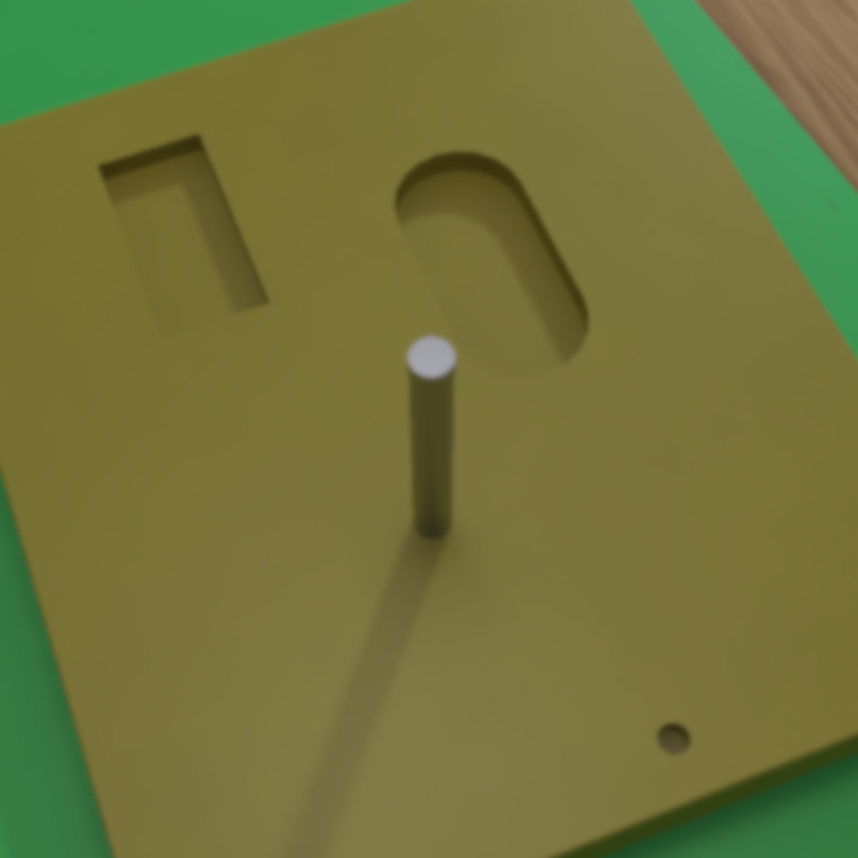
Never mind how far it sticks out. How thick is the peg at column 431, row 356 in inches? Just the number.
0.3
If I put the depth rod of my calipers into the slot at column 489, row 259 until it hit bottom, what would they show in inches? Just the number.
0.3
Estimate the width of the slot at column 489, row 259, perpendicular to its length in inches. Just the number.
1.2
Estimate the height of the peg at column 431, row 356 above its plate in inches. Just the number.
2.4
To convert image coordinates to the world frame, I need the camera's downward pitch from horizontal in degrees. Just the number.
61
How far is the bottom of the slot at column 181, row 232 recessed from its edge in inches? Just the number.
0.2
